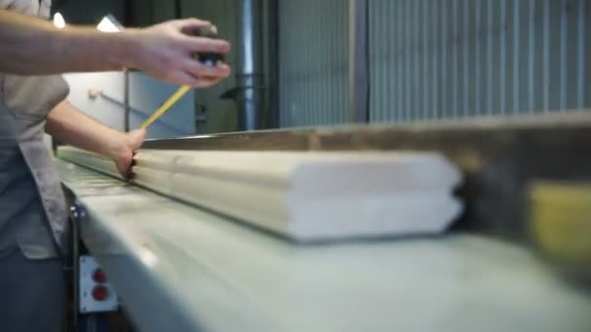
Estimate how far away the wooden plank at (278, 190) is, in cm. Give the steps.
Opposite edges: (133, 180), (461, 182)
Physical span ≈ 29.2 cm
Span in the image = √((461 - 133)² + (182 - 180)²) = 328 px
Focal length ≈ 590 px
Depth = focal length × physical span / span in the image = 590 × 29.2 / 328 = 52.5 cm
